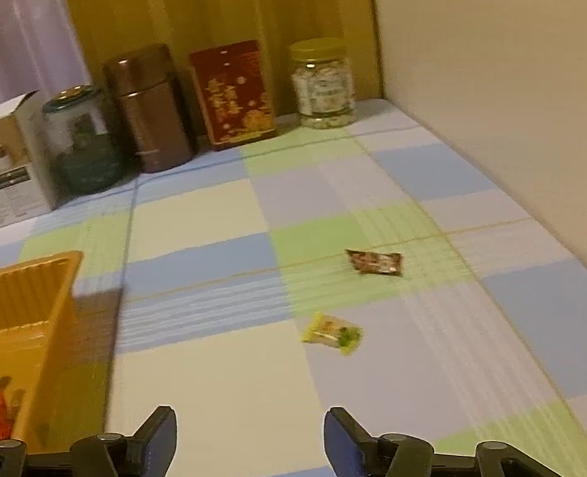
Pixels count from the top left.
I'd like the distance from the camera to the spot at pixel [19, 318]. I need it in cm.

Close to 43.4 cm.

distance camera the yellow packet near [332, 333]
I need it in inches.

Estimated at 14.6 in.

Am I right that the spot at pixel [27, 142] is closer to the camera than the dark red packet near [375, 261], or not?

no

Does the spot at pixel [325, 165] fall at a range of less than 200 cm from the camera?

yes

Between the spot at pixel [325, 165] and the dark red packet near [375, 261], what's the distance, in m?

It's about 0.242 m.

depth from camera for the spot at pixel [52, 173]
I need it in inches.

It's about 26.4 in away.

